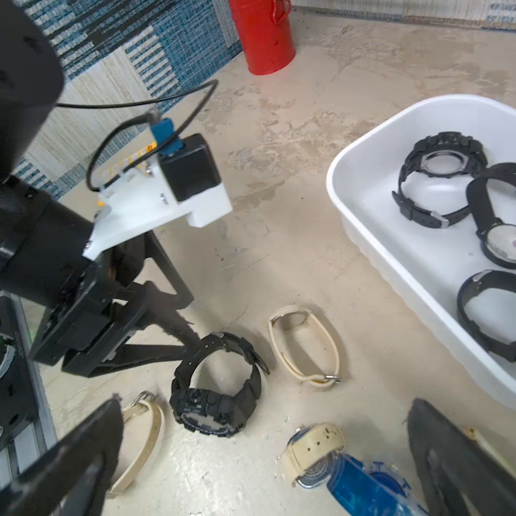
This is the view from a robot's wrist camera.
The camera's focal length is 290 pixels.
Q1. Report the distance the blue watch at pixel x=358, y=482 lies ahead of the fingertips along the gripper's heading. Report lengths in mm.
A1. 24

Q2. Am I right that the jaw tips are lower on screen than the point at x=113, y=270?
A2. yes

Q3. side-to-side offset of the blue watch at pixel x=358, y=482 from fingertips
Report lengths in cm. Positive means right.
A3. 4.7

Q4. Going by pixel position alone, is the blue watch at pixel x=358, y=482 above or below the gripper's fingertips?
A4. below

